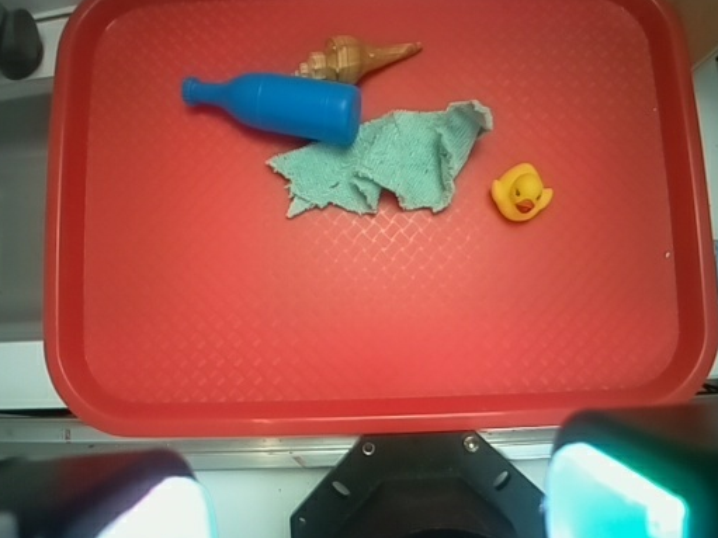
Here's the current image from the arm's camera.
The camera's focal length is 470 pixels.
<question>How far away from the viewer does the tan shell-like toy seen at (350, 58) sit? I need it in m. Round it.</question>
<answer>Estimated at 0.27 m.</answer>
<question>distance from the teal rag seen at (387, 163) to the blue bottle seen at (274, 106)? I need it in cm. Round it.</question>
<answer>My estimate is 7 cm.</answer>
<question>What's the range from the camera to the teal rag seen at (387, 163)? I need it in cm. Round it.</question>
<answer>It's 28 cm away.</answer>
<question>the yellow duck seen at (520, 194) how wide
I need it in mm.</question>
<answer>I'd say 31 mm.</answer>
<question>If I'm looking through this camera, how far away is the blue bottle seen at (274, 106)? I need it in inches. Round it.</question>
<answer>10 in.</answer>
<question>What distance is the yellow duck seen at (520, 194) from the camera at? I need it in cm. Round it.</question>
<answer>28 cm from the camera.</answer>
